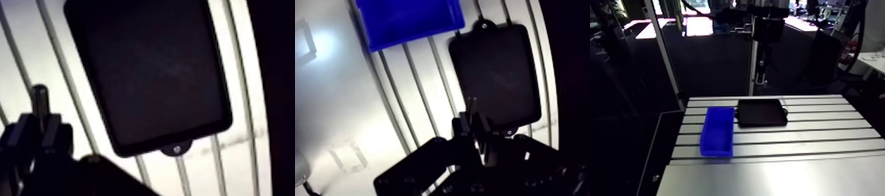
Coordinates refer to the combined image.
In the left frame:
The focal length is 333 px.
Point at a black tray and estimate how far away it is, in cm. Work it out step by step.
Pixel: (146, 52)
Edges: (88, 78), (214, 33)
Size in the image = sqrt((214 - 88)**2 + (78 - 33)**2) = 134 px
Physical size ~ 15.0 cm
Distance from the camera = focal length * physical size / size in the image = 333 * 15.0 / 134 = 37.3 cm
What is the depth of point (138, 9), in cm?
34.5
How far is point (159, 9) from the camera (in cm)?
34.4
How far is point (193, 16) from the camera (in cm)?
34.5
